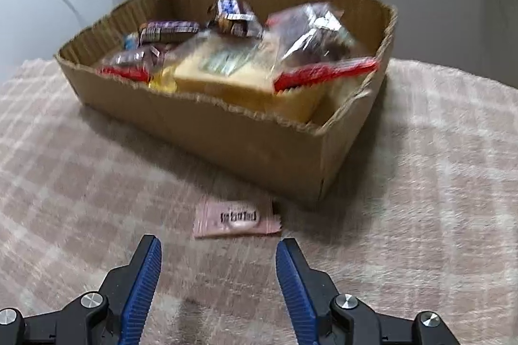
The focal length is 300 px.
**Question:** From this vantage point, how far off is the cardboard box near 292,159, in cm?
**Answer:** 13.2 cm

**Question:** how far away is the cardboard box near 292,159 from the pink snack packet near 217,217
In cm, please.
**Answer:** 6.0 cm

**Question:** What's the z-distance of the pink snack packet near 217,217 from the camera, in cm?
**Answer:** 16.9 cm

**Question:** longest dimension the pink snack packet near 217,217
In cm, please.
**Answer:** 4.7 cm

